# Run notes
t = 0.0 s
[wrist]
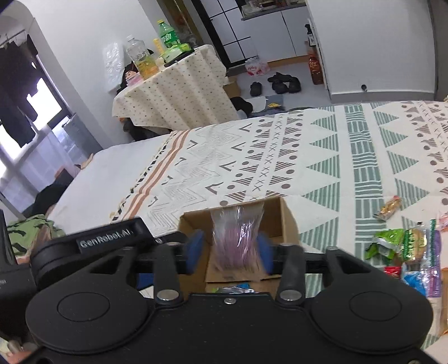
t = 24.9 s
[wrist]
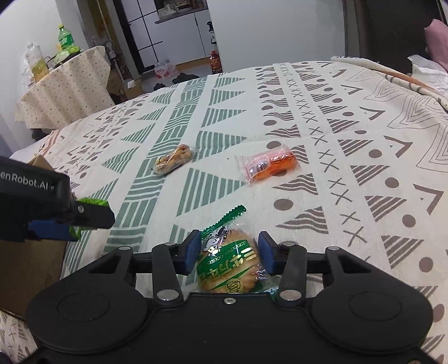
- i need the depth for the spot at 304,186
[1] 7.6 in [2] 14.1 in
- 1
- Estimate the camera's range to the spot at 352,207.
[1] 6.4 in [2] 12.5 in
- 1
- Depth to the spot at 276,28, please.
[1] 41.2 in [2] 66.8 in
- 1
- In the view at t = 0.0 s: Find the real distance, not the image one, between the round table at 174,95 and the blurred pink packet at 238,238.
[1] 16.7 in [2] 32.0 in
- 2
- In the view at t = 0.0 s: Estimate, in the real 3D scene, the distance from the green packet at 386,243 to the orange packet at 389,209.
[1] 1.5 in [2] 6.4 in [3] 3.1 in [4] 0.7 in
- 3
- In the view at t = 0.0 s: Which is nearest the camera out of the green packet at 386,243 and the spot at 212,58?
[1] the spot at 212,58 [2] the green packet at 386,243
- 2
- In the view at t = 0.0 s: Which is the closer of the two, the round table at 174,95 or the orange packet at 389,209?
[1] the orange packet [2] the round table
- 1
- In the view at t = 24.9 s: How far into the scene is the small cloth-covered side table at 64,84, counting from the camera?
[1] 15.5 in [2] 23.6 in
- 2
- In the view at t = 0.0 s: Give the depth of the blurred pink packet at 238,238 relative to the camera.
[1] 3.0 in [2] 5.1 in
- 2
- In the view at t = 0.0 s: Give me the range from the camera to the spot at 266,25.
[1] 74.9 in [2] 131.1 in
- 1
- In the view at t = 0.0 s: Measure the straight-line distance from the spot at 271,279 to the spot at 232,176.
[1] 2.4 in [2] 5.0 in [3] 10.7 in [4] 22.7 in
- 3
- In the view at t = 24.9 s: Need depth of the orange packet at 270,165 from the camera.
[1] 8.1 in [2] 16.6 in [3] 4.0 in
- 1
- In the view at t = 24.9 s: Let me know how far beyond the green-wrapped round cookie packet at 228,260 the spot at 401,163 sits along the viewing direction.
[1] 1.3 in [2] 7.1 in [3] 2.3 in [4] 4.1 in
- 3
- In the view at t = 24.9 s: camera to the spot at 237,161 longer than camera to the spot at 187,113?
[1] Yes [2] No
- 2
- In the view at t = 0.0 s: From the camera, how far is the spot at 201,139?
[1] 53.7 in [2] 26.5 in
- 2
